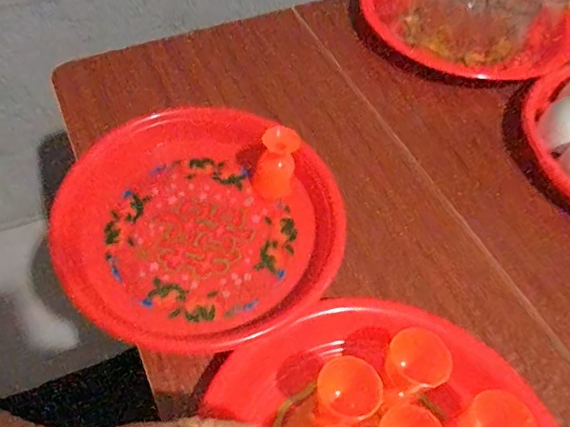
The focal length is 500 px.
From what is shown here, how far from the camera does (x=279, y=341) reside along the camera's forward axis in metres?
0.393

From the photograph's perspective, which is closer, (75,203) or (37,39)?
(75,203)

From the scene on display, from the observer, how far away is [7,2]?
2.276ft

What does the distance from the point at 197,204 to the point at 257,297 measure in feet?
0.373

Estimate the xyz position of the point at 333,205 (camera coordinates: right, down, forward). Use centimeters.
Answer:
(4.1, -0.7, 46.6)

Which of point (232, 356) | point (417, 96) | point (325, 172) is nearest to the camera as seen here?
point (232, 356)

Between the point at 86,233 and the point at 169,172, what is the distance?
0.342ft

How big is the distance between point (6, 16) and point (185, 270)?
54.5 cm

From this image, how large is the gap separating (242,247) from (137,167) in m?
0.137

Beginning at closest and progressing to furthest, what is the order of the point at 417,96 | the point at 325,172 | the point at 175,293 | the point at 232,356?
1. the point at 232,356
2. the point at 175,293
3. the point at 325,172
4. the point at 417,96

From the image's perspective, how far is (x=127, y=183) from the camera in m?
0.481

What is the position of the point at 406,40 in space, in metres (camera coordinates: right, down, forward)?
(0.152, -0.225, 0.675)

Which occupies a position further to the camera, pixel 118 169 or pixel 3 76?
pixel 3 76

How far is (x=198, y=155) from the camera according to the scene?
0.510 m

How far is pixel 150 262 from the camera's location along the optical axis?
438 millimetres

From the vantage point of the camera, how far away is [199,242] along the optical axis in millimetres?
458

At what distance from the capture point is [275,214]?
48.3 centimetres

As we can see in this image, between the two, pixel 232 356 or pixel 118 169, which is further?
pixel 118 169

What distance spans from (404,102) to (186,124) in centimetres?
25.4

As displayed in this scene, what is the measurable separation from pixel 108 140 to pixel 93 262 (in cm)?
13.2

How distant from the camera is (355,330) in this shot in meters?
0.413

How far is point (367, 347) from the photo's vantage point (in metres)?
0.414

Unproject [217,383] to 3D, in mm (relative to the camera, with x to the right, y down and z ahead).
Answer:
(-52, 127, 367)
